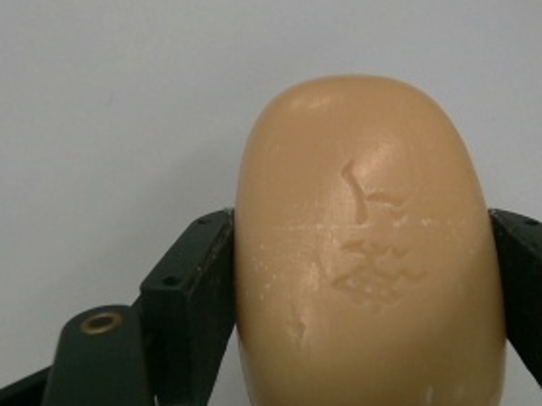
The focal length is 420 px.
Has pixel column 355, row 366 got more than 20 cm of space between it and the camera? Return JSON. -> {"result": false}
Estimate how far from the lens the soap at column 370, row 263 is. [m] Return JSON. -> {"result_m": 0.074}
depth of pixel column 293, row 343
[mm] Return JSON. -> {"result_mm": 72}
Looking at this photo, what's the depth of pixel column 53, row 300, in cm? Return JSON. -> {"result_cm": 15.9}
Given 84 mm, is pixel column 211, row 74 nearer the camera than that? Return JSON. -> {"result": false}
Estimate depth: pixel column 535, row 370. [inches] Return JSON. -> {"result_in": 2.8}
